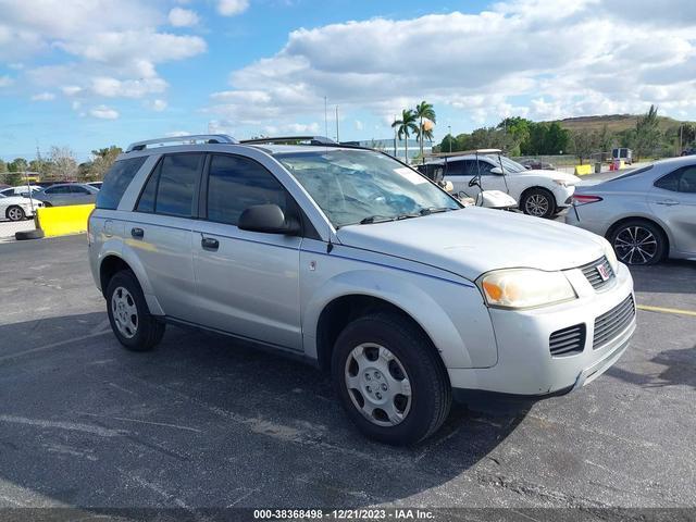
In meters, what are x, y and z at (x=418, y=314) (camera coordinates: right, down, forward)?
(0.37, 0.29, 3.06)

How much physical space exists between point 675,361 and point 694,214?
3.68 metres

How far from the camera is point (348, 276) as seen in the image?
338cm

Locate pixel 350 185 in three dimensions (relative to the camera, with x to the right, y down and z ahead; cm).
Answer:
(2, -53, 409)

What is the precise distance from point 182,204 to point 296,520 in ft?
8.99

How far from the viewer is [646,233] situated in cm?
787

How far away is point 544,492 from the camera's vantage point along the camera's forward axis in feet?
9.52

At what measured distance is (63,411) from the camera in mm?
4090

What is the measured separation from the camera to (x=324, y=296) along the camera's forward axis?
3.50 metres

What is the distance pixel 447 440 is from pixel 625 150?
201 ft

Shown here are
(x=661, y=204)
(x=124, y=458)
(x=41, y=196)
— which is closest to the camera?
(x=124, y=458)

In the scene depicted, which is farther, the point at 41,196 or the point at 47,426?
the point at 41,196

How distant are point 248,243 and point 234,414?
3.83 feet

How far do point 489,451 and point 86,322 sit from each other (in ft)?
16.4

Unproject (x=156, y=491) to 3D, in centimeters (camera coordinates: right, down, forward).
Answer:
(-101, 121, 304)

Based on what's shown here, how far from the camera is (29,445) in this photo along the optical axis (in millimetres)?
3609

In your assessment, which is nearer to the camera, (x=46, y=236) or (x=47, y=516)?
(x=47, y=516)

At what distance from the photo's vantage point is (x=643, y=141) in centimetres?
7531

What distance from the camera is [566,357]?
9.70 ft

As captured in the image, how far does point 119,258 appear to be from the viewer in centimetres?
525

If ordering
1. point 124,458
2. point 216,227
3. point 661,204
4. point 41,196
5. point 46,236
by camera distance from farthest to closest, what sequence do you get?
point 41,196 → point 46,236 → point 661,204 → point 216,227 → point 124,458

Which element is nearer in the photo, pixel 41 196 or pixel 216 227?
pixel 216 227

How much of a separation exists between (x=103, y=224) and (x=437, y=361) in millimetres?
3638
